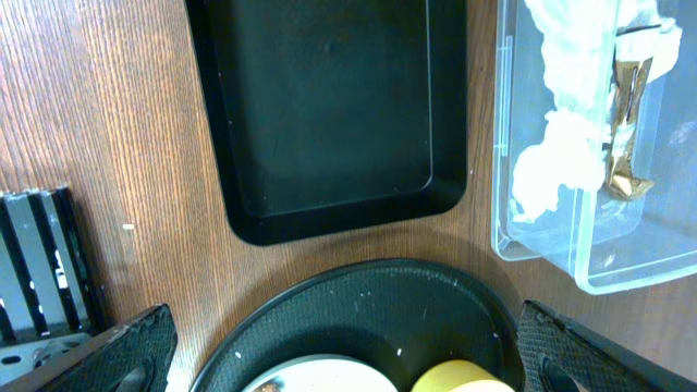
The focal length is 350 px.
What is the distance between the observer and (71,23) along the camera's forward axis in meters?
0.228

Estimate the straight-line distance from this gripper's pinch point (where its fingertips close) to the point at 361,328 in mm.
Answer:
265

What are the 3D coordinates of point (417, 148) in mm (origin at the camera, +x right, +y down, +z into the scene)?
(60, -43, 314)

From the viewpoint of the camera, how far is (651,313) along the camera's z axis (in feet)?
1.517

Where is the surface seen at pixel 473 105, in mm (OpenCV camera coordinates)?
(111, -84, 320)

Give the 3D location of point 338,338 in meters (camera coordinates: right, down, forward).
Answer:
(-0.012, 0.135, 0.339)

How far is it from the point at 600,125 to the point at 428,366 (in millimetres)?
290

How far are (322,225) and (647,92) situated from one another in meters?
0.358

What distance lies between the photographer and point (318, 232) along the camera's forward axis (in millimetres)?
282

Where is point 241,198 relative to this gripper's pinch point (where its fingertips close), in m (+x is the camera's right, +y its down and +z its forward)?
(-0.086, -0.033, 0.186)

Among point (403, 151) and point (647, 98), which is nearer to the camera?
point (403, 151)

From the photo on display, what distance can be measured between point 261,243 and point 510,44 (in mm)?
274

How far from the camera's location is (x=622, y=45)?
0.953ft

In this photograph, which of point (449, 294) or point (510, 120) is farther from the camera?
point (449, 294)

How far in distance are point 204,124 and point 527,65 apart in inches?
11.16

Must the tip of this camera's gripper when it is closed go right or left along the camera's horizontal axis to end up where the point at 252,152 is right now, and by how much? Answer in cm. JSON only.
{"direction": "left", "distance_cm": 7.6}

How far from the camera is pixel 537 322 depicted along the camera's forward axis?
0.085m

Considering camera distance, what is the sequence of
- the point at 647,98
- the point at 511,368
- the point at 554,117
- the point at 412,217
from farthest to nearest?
1. the point at 511,368
2. the point at 647,98
3. the point at 554,117
4. the point at 412,217

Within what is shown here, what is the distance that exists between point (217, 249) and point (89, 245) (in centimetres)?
9.1

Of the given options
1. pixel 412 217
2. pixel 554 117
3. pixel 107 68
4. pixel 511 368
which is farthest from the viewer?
pixel 511 368

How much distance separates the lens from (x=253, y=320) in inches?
12.10

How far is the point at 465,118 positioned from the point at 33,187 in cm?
32.5

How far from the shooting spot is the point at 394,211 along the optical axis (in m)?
0.304

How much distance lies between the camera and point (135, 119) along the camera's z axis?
25.2 centimetres

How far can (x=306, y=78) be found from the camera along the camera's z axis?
0.274m

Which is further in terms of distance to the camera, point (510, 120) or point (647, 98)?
point (647, 98)

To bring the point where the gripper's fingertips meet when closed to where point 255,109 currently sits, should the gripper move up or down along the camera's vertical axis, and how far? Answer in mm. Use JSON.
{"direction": "up", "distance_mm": 101}
